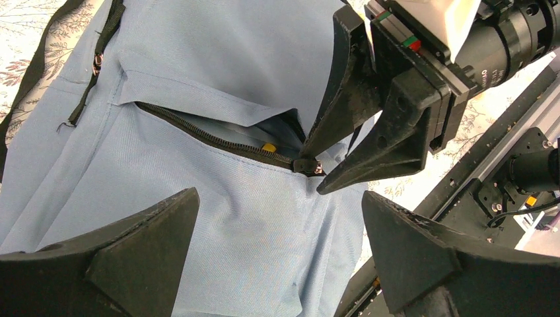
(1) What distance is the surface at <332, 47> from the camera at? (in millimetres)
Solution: 314 millimetres
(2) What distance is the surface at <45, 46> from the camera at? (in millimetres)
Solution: 329 millimetres
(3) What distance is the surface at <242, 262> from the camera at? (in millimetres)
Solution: 209 millimetres
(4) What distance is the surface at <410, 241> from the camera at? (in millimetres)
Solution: 93 millimetres
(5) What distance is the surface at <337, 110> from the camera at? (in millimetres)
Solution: 202 millimetres
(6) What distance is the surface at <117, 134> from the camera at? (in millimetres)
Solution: 212 millimetres
